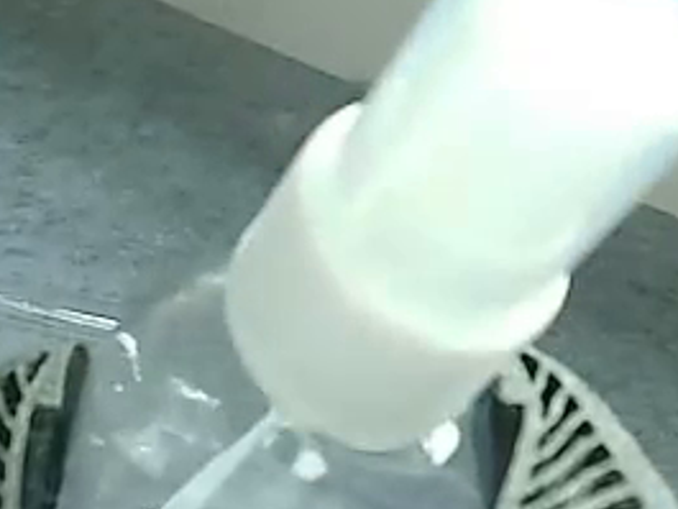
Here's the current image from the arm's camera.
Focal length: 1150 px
[request] does pixel [42, 141] sit closer to the lens than pixel [676, 446] does
[reply] No.
[request] What's the camera's distance to pixel [382, 397]?
[reply] I'd estimate 10.3 centimeters.
[request] Range to pixel [308, 111]?
[reply] About 51.6 centimeters from the camera.
[request] Estimate how far pixel [382, 397] lies from pixel [42, 141] in the physical scene.
[reply] That's roughly 36.9 centimeters.
[request] Looking at this photo, what's the depth of pixel [144, 121]?
[reply] 47.8 centimeters from the camera.
[request] Report the point-to-point distance between pixel [676, 446] and pixel [308, 111].
[reply] 22.4 centimeters or so.
